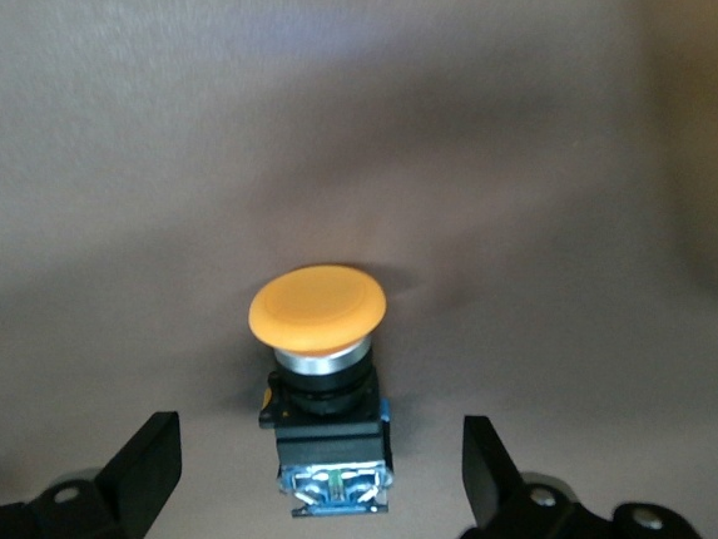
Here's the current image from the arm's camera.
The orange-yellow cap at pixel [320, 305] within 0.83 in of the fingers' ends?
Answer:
No
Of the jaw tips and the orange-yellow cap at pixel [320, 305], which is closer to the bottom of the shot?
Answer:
The jaw tips
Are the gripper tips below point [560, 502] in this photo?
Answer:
No
